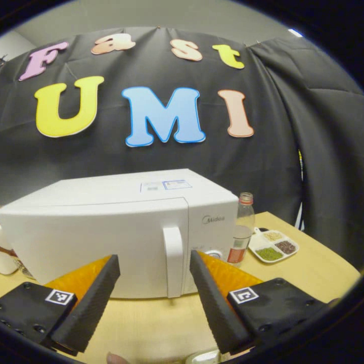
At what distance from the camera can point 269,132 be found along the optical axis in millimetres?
826

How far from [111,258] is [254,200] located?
866 millimetres

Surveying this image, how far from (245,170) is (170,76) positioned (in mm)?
678

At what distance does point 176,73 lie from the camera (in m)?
0.670

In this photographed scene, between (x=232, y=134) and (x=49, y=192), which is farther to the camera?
(x=232, y=134)

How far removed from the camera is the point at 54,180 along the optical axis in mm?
549

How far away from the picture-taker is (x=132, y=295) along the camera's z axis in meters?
0.239

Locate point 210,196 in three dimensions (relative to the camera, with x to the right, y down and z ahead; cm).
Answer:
(4.2, 2.3, 23.3)

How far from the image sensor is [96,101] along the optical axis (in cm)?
56.5

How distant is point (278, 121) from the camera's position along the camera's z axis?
813 millimetres

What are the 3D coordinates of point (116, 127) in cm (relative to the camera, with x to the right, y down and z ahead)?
(-27.9, -27.8, 62.7)

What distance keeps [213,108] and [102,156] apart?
609 mm

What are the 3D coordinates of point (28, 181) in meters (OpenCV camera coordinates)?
(-0.692, -0.006, 0.488)

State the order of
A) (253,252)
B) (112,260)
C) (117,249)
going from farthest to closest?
(253,252), (117,249), (112,260)

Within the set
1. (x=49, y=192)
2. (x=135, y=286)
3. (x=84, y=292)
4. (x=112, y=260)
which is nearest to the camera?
(x=84, y=292)

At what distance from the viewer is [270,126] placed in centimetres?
82.3

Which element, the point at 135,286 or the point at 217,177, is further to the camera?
the point at 217,177

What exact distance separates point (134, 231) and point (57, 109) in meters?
0.730

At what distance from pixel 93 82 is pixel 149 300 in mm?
946

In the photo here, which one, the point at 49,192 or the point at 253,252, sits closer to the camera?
the point at 49,192

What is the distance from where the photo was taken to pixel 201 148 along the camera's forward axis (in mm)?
758

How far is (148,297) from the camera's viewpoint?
0.250 m

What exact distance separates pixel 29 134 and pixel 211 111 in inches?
35.28
